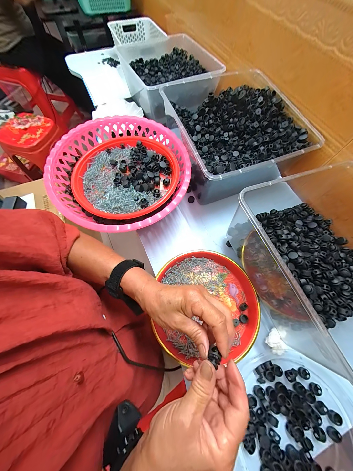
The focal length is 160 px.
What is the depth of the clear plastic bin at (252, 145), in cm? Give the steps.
Edges: (191, 187), (323, 137)
Actual span ≈ 38.4 cm
Span in the image = √((323 − 191)² + (187 − 137)²) = 141 px
Distance from the camera = focal length × actual span / span in the image = 160 × 38.4 / 141 = 43.6 cm
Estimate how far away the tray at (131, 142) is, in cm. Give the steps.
Edges: (70, 179), (178, 179)
Actual span ≈ 25.6 cm
Span in the image = 178 − 70 = 108 px
Distance from the camera = focal length × actual span / span in the image = 160 × 25.6 / 108 = 37.9 cm
